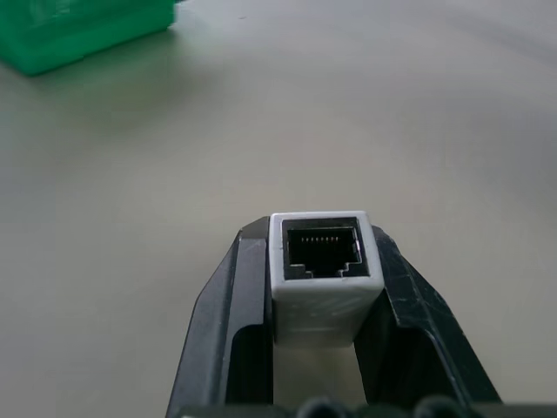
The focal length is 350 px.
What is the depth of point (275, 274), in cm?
6.6
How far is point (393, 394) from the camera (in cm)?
6.6
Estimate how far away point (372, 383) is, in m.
0.069
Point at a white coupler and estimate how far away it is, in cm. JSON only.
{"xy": [324, 280], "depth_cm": 6.5}
